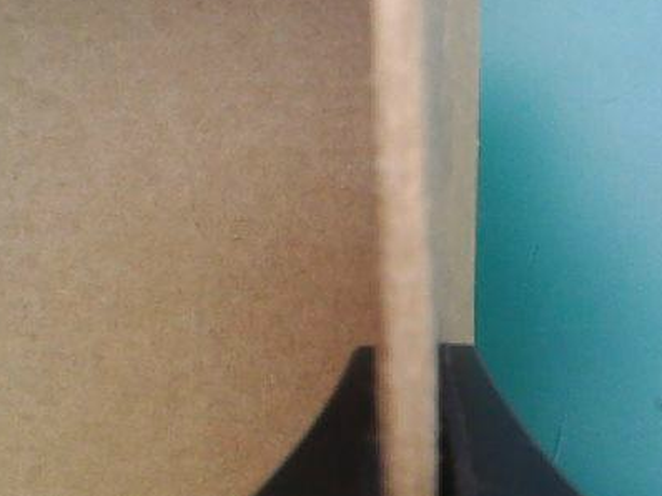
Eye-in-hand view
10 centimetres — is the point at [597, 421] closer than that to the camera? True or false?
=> False.
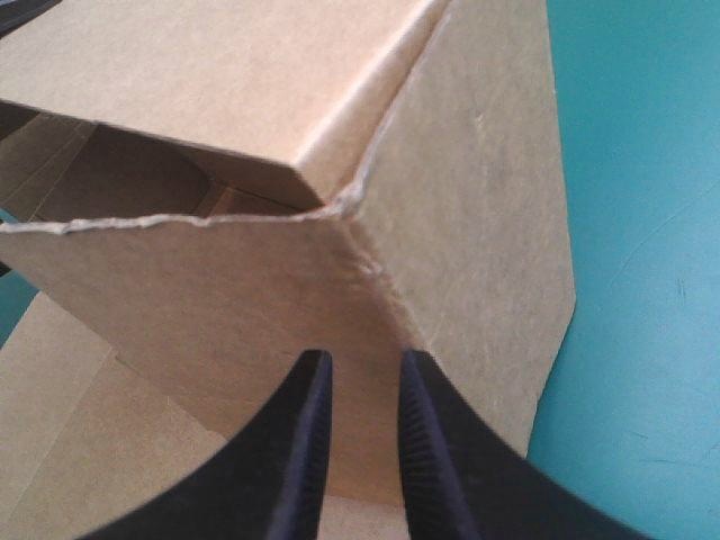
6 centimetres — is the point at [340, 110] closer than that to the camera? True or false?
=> False.
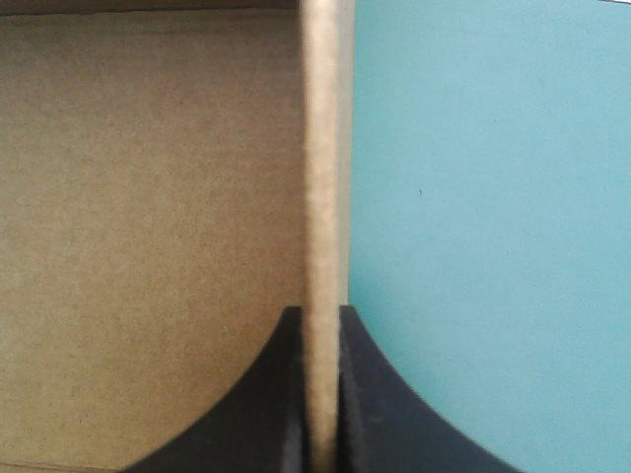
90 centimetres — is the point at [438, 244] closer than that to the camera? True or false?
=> True.
